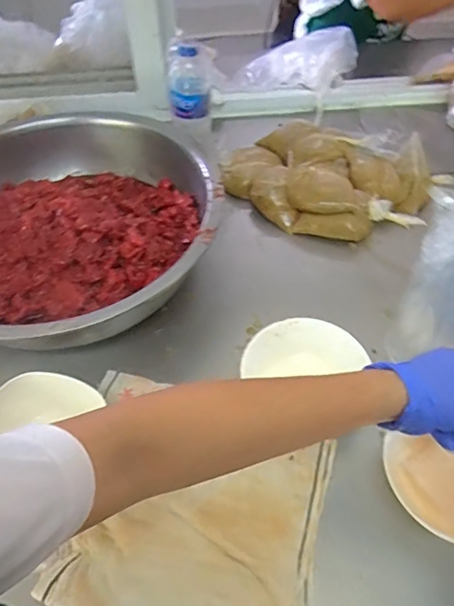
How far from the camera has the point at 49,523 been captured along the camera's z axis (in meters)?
0.26

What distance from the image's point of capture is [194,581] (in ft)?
1.49

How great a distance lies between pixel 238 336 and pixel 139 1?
1.869 feet

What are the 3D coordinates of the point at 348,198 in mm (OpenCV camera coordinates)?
(177, -151, 715)

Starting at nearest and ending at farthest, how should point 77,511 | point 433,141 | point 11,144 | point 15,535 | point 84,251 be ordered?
1. point 15,535
2. point 77,511
3. point 84,251
4. point 11,144
5. point 433,141

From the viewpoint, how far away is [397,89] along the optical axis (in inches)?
37.52

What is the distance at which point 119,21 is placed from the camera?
2.765 ft

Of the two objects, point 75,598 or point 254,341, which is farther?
point 254,341

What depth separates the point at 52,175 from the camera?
76.8cm

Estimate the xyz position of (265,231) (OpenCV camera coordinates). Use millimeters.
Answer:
(58, -109, 747)

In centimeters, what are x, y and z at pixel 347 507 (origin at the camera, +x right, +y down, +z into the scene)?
(12.7, 21.7, 52.2)

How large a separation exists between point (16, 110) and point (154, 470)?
31.06 inches

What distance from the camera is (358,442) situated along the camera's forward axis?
1.764 feet

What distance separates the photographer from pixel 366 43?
3.837ft

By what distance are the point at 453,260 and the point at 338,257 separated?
29.2 centimetres

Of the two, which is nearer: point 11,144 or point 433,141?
point 11,144

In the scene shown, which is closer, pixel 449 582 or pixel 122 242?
pixel 449 582

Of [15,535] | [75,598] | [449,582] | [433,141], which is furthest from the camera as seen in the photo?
[433,141]

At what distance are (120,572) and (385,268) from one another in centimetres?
50.6

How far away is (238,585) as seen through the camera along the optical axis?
44.8 cm

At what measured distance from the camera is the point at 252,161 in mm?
808

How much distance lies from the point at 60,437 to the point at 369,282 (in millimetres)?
510

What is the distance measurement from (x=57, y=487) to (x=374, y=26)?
1235 millimetres
